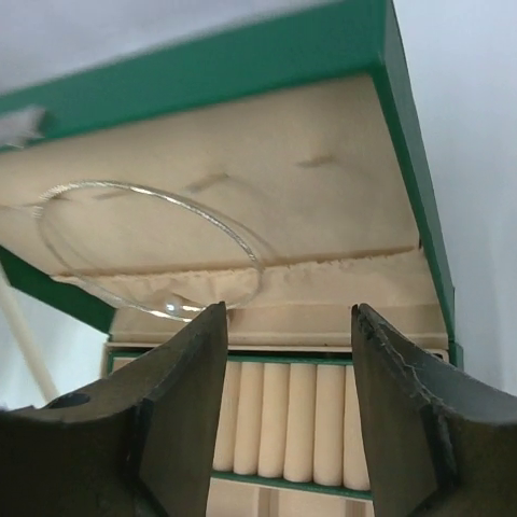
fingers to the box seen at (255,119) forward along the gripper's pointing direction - 4 centimeters.
